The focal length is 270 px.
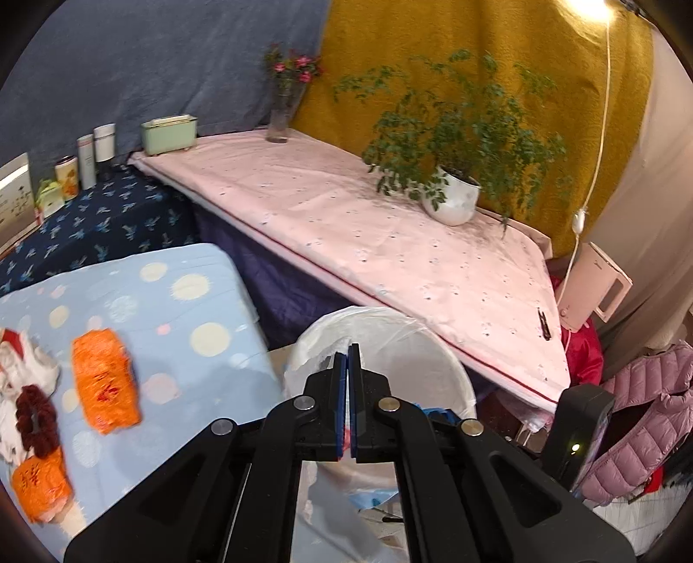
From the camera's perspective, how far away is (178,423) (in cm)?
21.1

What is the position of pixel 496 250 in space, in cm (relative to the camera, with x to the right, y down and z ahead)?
(41.8, -8.6, 66.1)

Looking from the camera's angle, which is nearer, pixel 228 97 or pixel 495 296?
pixel 495 296

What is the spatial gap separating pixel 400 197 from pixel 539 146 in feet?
1.42

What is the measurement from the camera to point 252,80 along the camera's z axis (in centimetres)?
83.0

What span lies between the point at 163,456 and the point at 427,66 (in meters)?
1.10

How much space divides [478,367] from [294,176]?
2.111 feet

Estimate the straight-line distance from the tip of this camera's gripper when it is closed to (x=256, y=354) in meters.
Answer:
0.22

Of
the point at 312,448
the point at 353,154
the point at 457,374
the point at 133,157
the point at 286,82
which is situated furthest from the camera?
the point at 353,154

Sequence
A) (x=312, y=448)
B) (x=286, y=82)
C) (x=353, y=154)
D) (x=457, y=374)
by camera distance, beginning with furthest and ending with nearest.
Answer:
(x=353, y=154) > (x=286, y=82) > (x=457, y=374) > (x=312, y=448)

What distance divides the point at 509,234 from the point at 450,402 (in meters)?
0.67

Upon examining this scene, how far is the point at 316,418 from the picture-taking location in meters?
0.07

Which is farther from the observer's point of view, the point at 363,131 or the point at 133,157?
the point at 363,131

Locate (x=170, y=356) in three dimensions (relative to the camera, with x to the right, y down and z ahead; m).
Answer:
(-0.217, 0.092, 0.266)

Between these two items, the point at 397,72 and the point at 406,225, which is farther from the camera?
the point at 397,72

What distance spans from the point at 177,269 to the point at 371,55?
935 mm

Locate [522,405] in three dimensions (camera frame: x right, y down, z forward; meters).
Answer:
(0.337, 0.240, 0.392)

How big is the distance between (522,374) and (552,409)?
0.10 m

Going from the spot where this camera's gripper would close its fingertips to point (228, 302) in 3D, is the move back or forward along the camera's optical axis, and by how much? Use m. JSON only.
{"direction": "forward", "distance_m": 0.227}

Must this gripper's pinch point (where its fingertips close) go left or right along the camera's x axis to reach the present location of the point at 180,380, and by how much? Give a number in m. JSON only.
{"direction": "left", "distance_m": 0.192}

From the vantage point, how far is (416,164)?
60.8 cm

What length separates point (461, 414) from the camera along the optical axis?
296 millimetres

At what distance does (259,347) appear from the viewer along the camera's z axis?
324 millimetres

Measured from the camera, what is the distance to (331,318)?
354mm

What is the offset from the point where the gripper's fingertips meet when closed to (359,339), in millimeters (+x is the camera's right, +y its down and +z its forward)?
(19, 57, 282)

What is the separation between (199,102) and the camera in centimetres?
74.3

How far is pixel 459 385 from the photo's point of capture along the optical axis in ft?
1.09
